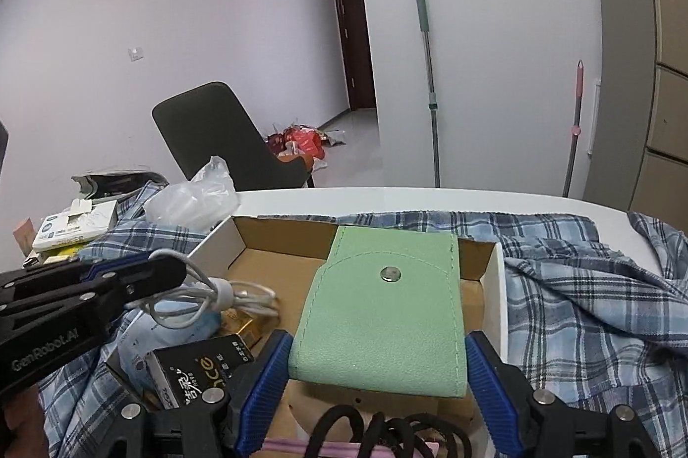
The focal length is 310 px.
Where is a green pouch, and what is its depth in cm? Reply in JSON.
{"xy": [369, 332], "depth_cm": 12.0}
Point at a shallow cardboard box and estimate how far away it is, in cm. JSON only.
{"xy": [275, 252], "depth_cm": 28.0}
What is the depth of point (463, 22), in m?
0.875
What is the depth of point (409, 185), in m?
1.415
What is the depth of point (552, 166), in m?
1.116
